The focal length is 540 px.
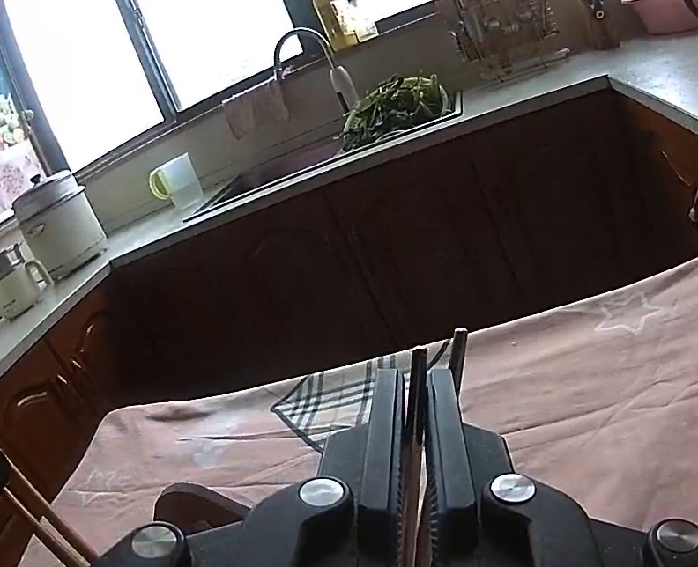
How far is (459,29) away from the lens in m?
1.385

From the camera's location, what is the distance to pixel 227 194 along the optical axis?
1.629 meters

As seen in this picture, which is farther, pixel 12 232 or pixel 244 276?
pixel 12 232

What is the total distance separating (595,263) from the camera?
125.5 centimetres

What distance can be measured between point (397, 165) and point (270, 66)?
3.099 ft

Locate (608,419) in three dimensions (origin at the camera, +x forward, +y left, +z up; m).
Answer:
(0.340, -0.178, -0.098)

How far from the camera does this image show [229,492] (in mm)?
449

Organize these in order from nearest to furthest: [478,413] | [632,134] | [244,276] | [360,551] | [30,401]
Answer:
[360,551] → [478,413] → [632,134] → [30,401] → [244,276]

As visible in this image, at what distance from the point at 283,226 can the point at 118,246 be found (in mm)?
690

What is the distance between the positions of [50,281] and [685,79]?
5.640 feet

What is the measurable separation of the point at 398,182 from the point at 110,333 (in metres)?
0.920

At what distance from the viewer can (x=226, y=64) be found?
196.7 centimetres

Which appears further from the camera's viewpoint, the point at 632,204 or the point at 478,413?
the point at 632,204

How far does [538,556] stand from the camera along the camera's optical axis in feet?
0.205

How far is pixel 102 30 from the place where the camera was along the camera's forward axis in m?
1.972

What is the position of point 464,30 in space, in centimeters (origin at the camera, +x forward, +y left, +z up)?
(138.2, -31.6, 71.0)

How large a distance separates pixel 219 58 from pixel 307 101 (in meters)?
0.520

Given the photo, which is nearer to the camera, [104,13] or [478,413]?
[478,413]

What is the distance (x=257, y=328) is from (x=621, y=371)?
48.85 inches

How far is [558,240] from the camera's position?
1250mm

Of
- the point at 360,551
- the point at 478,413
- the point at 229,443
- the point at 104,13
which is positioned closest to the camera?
the point at 360,551

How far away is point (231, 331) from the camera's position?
1546mm

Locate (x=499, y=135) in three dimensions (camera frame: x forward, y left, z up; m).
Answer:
(1.154, -0.335, 0.332)
